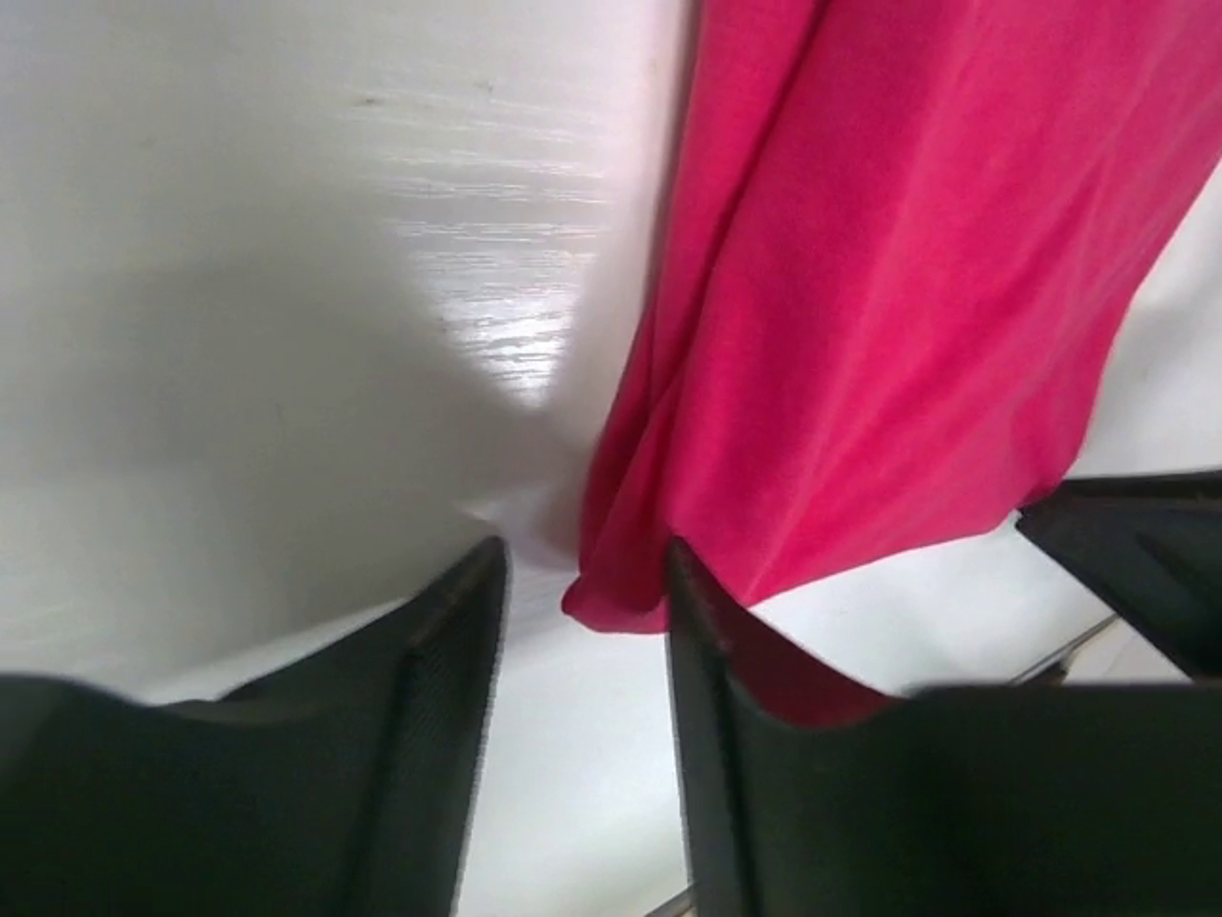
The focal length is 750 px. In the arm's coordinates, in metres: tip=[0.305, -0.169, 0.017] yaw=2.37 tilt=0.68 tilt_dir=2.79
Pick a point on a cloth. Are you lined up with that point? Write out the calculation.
Cloth: at (965, 316)
Spot straight below the gripper: (554, 523)
Gap right in the image ≈ 0.111 m
Gap up in the image ≈ 0.023 m
Image right, in the arm's axes = (cos(yaw), sin(yaw)) = (cos(2.37), sin(2.37)) = (-0.717, 0.697)
Image up, in the arm's axes = (-sin(yaw), cos(yaw)) = (-0.697, -0.717)
Move = gap right * image right + gap up * image up = 0.111 * (-0.717, 0.697) + 0.023 * (-0.697, -0.717) = (-0.096, 0.061) m
Goal = tip + move = (0.305, -0.169) + (-0.096, 0.061) = (0.209, -0.108) m
Distance to move = sqrt((-0.096)^2 + 0.061^2) = 0.114 m
Lined up (within 0.02 m)? 0.114 >= 0.02, so no
